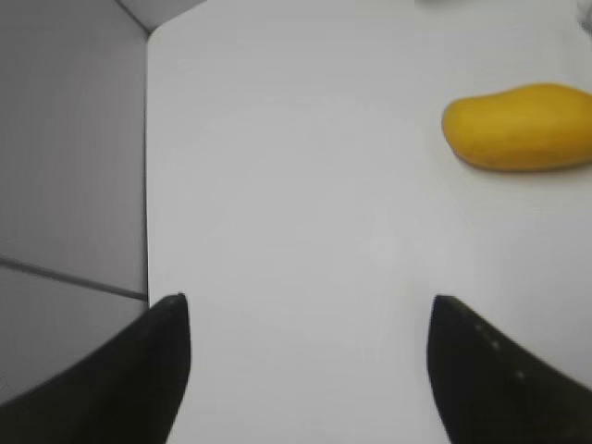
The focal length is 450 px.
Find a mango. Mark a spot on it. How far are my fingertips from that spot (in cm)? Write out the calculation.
Where the fingertips would meet: pixel (306, 340), depth: about 12.0 cm
Mango: pixel (520, 126), depth: about 31.9 cm
Forward = object depth - fingertip depth = 31.9 - 12.0 = 19.9 cm
Right of the fingertips: about 15.3 cm
Down from the fingertips: about -9.1 cm
Straight-line distance = sqrt(forward^2 + right^2 + down^2) = sqrt(19.9^2 + 15.3^2 + (-9.1)^2) = 26.7 cm
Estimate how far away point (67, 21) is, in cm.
51.2
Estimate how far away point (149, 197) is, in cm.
52.4
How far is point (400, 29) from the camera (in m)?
0.451
